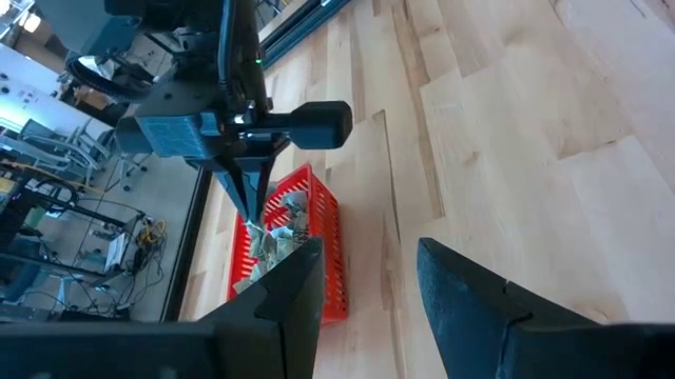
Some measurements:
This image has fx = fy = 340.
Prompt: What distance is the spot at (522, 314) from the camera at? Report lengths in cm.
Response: 6.0

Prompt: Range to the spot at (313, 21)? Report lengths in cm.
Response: 58.2

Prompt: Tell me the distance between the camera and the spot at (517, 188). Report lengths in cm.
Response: 24.7

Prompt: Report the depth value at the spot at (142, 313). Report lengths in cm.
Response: 245.4

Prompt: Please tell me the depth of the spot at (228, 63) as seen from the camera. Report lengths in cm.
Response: 21.8

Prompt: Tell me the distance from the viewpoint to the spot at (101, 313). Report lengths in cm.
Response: 269.4

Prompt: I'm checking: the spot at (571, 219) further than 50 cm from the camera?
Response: Nope.

